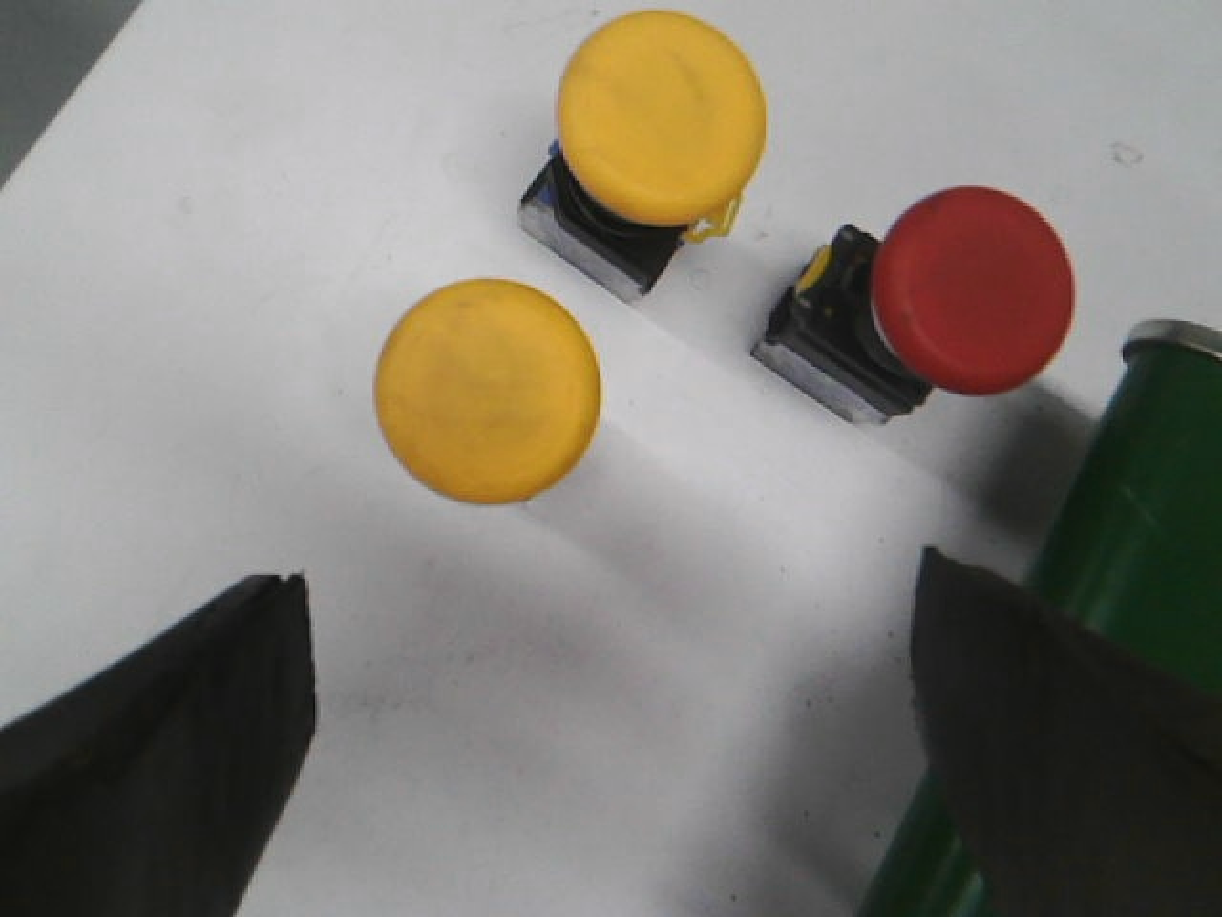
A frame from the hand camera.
Query: Relative position in the image: is the yellow button at 485,392 right or left of the red button at 974,276?
Result: left
Query: Does the red button at 974,276 come in wider than 9 cm? True or false?
Result: false
Query: Quick check: is the yellow button at 485,392 too wide for fingers that open to 8.2 cm? True or false?
Result: false
